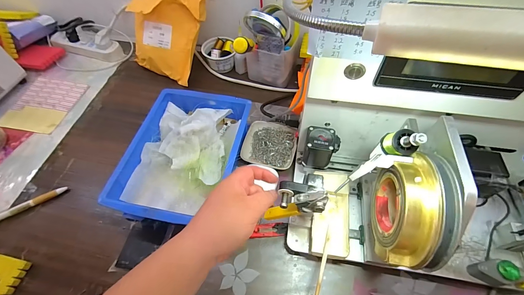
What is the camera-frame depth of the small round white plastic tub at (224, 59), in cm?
61.6
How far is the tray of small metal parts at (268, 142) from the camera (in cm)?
48.8
